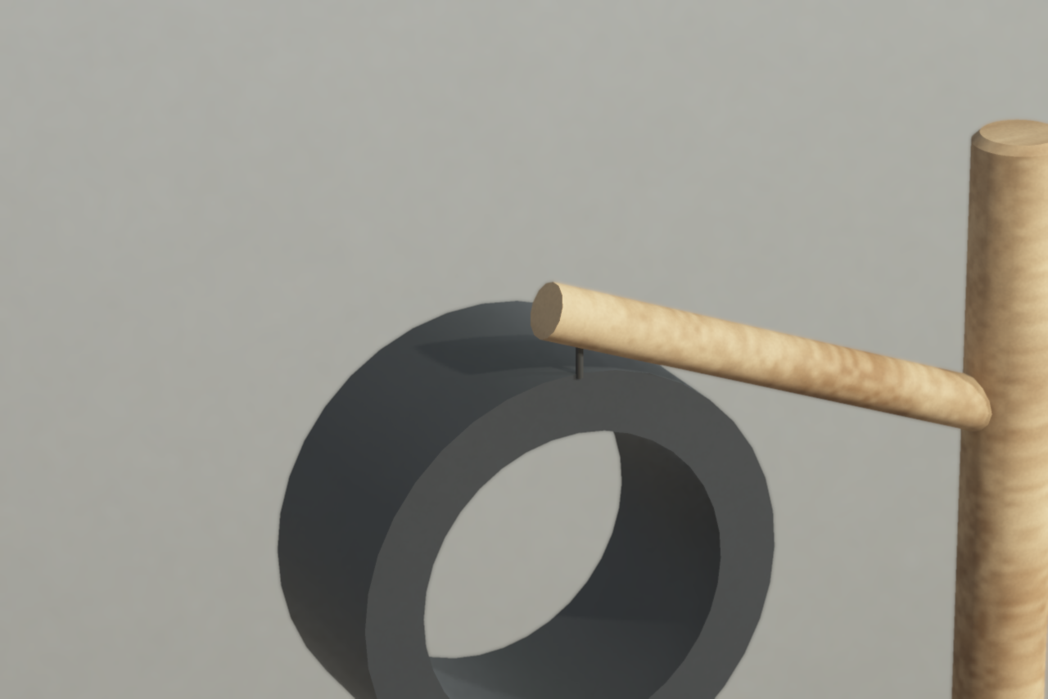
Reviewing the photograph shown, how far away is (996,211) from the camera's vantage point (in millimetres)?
875

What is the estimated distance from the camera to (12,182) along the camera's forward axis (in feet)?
9.920

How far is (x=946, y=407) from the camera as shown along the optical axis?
88.7 cm

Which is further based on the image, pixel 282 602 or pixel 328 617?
pixel 282 602

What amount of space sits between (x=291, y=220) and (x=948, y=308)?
58.2 cm

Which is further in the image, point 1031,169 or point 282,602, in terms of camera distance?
point 282,602

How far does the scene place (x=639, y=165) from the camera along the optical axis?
314.8 cm

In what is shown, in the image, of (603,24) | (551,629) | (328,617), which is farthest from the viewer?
(603,24)

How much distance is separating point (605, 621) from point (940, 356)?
2.393m

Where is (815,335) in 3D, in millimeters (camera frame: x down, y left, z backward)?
(-12, -248, -3245)

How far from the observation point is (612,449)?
3.239 meters

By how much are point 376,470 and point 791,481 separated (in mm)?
2459

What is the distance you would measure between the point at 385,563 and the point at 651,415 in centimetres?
7.0

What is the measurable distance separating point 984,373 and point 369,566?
156 millimetres

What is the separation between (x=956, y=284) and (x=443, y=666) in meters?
2.387

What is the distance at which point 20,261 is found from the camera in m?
3.050

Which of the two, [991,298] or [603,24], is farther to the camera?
[603,24]

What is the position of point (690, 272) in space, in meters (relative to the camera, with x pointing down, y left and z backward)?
(-0.064, -0.139, -3.195)

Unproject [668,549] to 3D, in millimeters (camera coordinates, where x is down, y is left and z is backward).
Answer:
(47, -34, -903)

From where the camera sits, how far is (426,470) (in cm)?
83.6

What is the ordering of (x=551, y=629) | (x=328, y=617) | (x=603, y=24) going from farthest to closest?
1. (x=603, y=24)
2. (x=551, y=629)
3. (x=328, y=617)

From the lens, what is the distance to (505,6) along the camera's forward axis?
120.80 inches

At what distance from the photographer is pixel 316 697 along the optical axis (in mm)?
3259
